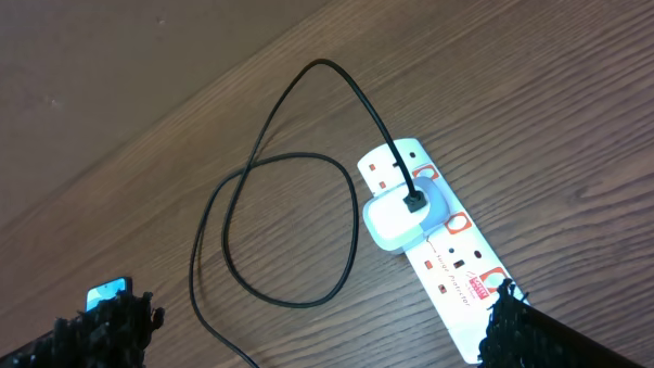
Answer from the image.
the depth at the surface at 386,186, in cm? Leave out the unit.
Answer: 34
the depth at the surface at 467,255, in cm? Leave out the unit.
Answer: 30
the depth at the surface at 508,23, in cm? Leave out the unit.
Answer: 38
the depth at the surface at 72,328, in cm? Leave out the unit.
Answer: 7
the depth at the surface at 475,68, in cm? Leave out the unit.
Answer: 38
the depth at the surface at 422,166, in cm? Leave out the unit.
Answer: 34
